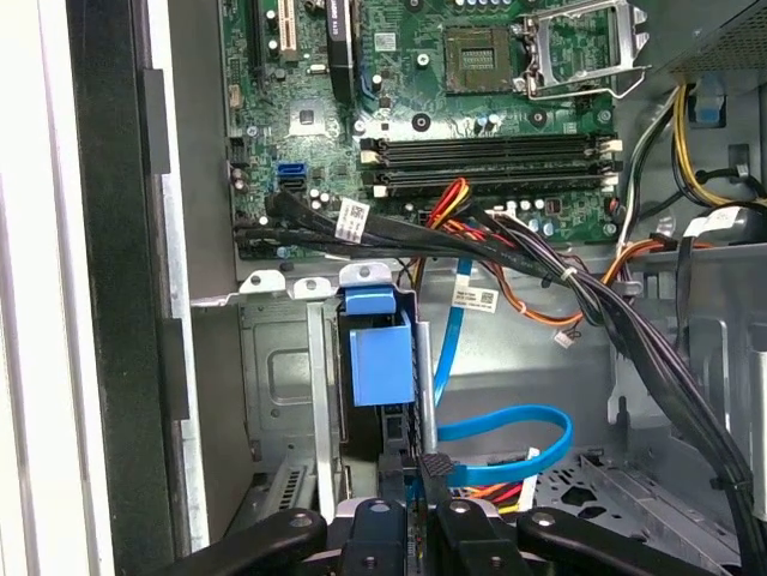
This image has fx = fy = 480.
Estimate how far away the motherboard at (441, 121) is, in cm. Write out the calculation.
True size ≈ 24.3 cm
Edge pixels: (227, 121), (613, 121)
Size in pixels = 613 − 227 = 386 px
Distance = focal length × true size / size in pixels = 480 × 24.3 / 386 = 30.2 cm
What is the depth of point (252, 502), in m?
0.27
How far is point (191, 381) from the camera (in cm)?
14.8
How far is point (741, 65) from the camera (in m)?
0.27
